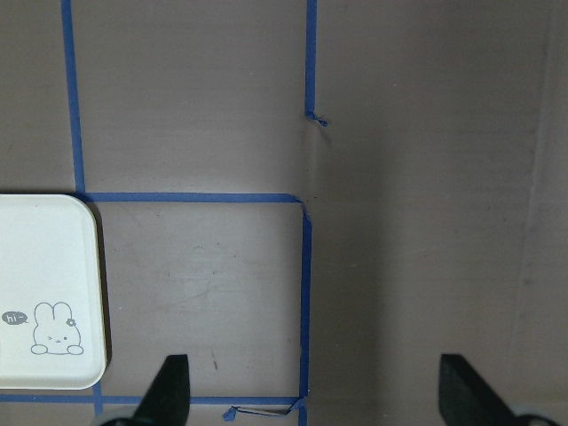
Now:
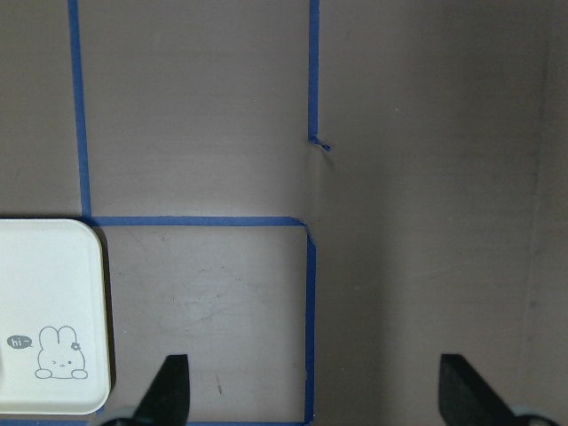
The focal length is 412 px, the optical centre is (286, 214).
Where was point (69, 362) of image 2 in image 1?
[65, 338]
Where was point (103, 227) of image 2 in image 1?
[97, 203]
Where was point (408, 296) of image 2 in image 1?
[403, 274]
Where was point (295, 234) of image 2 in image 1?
[291, 211]
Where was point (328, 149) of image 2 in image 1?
[325, 125]
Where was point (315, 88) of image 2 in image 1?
[312, 62]
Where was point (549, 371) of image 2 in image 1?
[541, 348]
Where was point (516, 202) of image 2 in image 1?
[513, 180]
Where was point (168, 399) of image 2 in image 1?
on the gripper
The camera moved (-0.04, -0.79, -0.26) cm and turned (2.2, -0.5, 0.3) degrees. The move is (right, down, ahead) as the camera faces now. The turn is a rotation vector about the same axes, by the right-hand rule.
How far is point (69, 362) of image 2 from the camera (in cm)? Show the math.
Same point in image 1: (65, 338)
Lens distortion: small
With the camera's turn undone = (65, 338) rotated by (-2.2, 0.5, -0.3) degrees = (68, 356)
Parallax in y = 356 − 362 = -6 px, too small to triangulate
Estimated depth ≈ 46.3 cm
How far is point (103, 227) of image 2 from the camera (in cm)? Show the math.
Same point in image 1: (97, 203)
Lens distortion: small
With the camera's turn undone = (97, 203) rotated by (-2.2, 0.5, -0.3) degrees = (101, 220)
Parallax in y = 220 − 227 = -7 px, too small to triangulate
Estimated depth ≈ 44.3 cm
